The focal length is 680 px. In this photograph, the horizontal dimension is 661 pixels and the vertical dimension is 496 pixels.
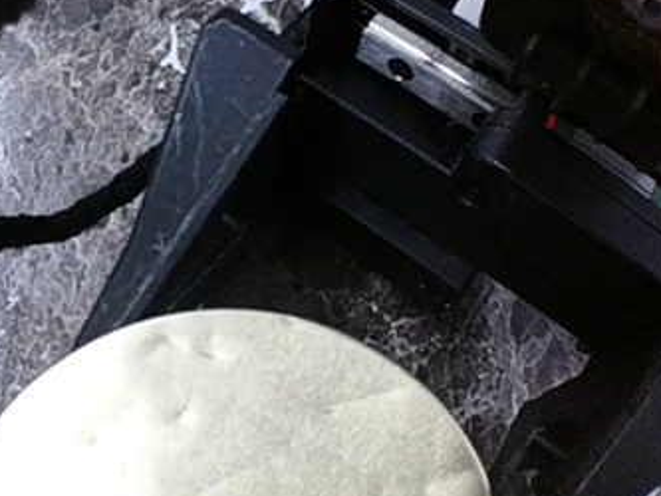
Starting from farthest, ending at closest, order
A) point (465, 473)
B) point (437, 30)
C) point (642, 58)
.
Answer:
point (437, 30) → point (465, 473) → point (642, 58)

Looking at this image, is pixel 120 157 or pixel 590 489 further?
pixel 120 157

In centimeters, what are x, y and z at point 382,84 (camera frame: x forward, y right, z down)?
(13.8, 1.1, -3.3)

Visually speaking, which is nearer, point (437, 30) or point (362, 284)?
point (437, 30)

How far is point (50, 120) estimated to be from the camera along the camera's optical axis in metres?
0.180

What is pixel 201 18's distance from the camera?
201 mm

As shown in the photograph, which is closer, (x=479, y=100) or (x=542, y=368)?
(x=479, y=100)

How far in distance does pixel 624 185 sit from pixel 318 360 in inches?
2.54

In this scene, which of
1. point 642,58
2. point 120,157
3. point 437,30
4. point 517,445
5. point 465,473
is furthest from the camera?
point 120,157

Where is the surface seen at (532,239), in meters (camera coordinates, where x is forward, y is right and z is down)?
(0.127, 0.039, -0.001)

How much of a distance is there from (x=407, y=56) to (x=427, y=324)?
0.274ft

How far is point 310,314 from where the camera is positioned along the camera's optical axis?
0.596 ft

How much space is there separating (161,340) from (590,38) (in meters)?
0.070

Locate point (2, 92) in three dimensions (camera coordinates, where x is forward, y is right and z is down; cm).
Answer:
(17.9, -9.5, -4.5)

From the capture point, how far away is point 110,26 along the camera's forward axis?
193 millimetres

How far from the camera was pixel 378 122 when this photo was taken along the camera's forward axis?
0.444 feet

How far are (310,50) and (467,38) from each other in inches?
1.26

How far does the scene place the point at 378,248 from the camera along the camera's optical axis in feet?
0.551

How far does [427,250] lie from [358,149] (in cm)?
3.2

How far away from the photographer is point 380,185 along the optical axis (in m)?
0.151

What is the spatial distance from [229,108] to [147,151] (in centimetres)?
7.3

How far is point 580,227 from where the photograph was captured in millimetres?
115

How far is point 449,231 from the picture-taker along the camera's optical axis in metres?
0.146
